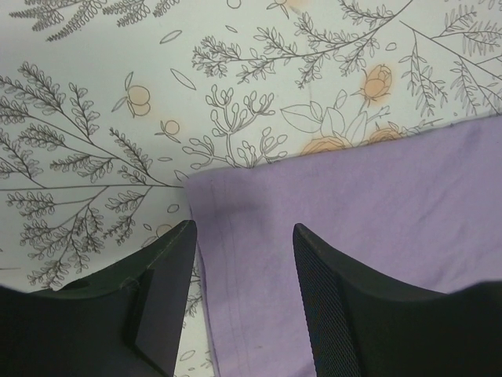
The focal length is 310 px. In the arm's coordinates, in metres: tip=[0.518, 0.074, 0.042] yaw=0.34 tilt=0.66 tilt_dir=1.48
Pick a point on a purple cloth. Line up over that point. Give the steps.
Purple cloth: at (410, 206)
Where the gripper would land: (229, 212)
Gap right in the picture: about 0.127 m
Gap up in the picture: about -0.008 m
Picture right, in the arm's axes = (cos(yaw), sin(yaw)) = (cos(0.34), sin(0.34)) = (0.943, 0.333)
Picture up, in the arm's axes = (-sin(yaw), cos(yaw)) = (-0.333, 0.943)
Move = gap right * picture right + gap up * picture up = 0.127 * (0.943, 0.333) + (-0.008) * (-0.333, 0.943) = (0.122, 0.035) m
Target = tip + move = (0.518, 0.074) + (0.122, 0.035) = (0.640, 0.109) m
Distance to move = sqrt(0.122^2 + 0.035^2) = 0.127 m
Lined up before moving (within 0.02 m)? 0.127 >= 0.02, so no
